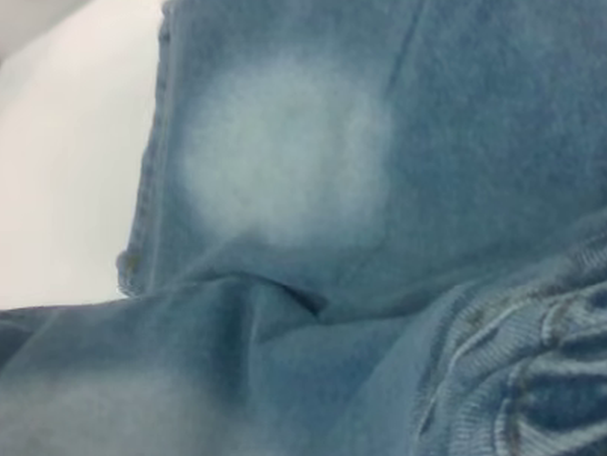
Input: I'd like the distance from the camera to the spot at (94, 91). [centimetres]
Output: 72.4 cm.
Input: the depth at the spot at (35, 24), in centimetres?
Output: 94.2 cm.
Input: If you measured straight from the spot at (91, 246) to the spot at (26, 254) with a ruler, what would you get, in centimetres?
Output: 14.7 cm.
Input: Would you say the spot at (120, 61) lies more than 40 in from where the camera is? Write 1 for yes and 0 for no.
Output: 0
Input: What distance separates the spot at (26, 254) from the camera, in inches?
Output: 31.8 in.
